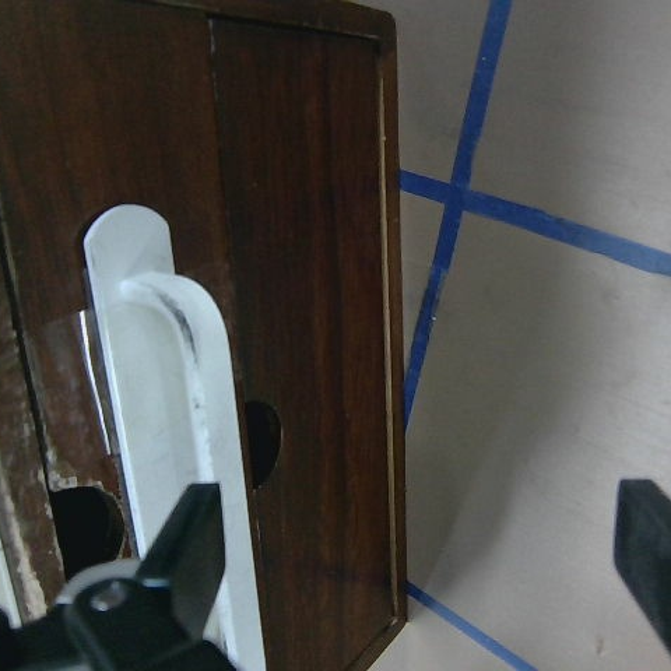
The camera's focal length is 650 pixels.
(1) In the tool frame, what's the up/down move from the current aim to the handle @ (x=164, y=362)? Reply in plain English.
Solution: Jog 0.7 inches up.
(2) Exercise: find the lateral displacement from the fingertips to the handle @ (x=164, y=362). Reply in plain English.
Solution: Best guess: 3.1 inches left.
